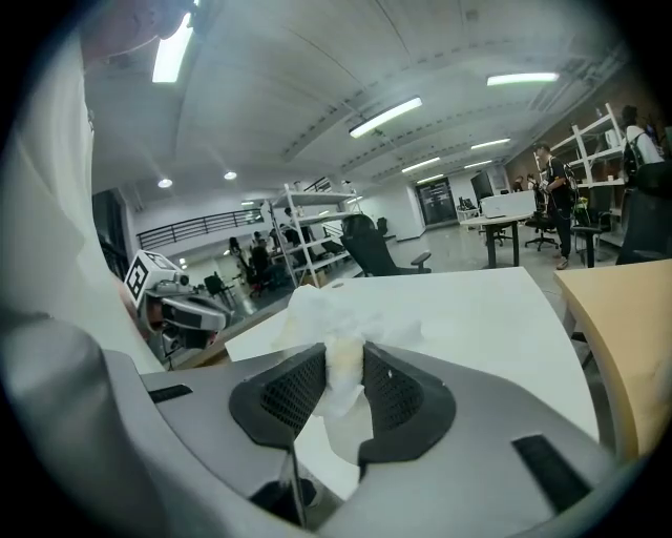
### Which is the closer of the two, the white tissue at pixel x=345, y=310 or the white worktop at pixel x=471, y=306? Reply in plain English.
Of the two, the white tissue at pixel x=345, y=310 and the white worktop at pixel x=471, y=306, the one nearest the camera is the white tissue.

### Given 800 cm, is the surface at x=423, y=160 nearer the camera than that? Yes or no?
Yes.

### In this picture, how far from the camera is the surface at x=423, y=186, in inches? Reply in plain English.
The surface at x=423, y=186 sits 212.7 in from the camera.

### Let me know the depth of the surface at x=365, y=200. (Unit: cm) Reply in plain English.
The distance from the camera to the surface at x=365, y=200 is 595.9 cm.

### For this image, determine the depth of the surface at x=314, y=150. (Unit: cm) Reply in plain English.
In this image, the depth of the surface at x=314, y=150 is roughly 293.3 cm.

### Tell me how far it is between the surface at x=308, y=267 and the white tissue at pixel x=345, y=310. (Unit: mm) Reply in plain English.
The segment joining the surface at x=308, y=267 and the white tissue at pixel x=345, y=310 has a length of 2397 mm.

